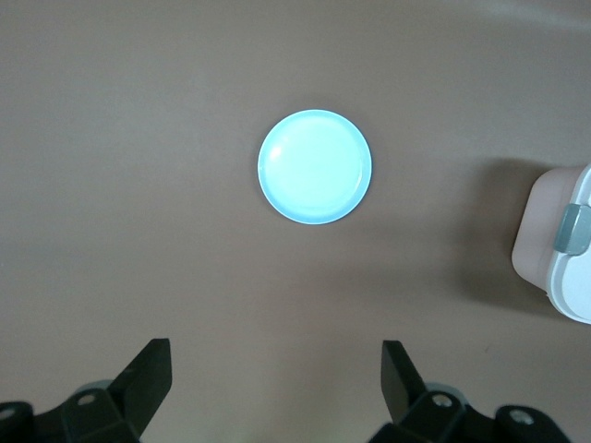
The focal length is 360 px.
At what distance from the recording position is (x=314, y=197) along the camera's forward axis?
604 millimetres

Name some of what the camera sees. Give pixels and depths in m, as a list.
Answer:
- light blue plate [314,166]: 0.596 m
- white lidded box [563,245]: 0.463 m

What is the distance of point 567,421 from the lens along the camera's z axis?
0.666m

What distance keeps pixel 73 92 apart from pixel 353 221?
514 mm

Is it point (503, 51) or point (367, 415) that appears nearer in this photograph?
point (503, 51)

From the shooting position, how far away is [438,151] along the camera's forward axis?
23.55 inches

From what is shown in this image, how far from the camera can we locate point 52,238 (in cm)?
62.1

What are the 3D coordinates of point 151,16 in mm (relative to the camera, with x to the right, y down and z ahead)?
(-235, -336, 570)

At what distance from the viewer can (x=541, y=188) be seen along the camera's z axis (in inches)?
22.28

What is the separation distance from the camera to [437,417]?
0.321ft

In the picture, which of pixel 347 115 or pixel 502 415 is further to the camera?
pixel 347 115

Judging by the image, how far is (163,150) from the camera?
23.60 inches

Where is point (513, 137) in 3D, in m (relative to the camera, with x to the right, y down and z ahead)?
(0.360, -0.148, 0.594)

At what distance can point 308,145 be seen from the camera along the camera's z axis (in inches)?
23.27

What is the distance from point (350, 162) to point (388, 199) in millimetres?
91

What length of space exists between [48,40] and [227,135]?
0.325 metres

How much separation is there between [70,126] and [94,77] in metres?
0.092
